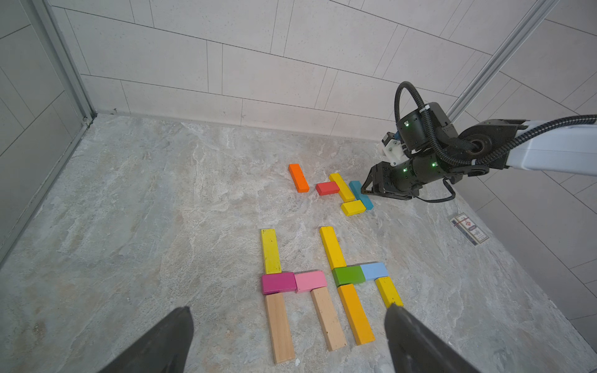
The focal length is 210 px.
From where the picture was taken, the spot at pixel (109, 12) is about 17 in away.
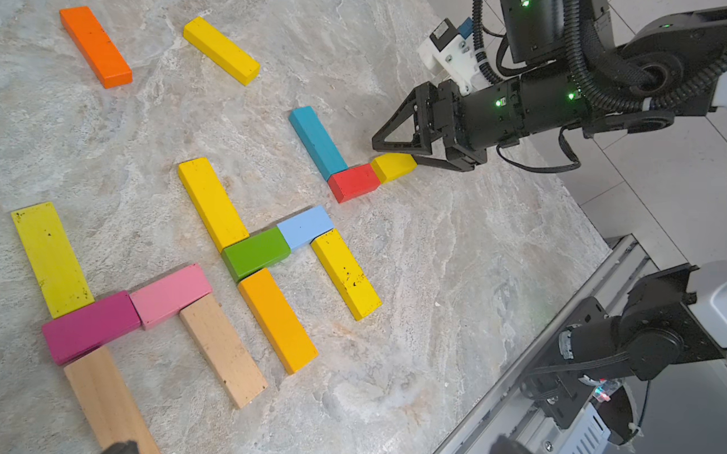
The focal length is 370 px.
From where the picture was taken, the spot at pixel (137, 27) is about 16 in away.
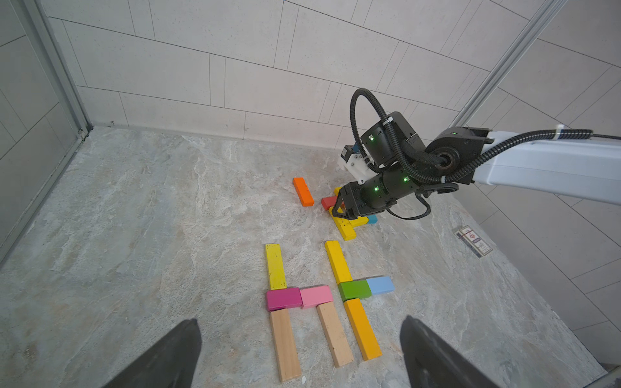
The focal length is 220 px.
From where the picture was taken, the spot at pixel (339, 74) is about 24 in away.
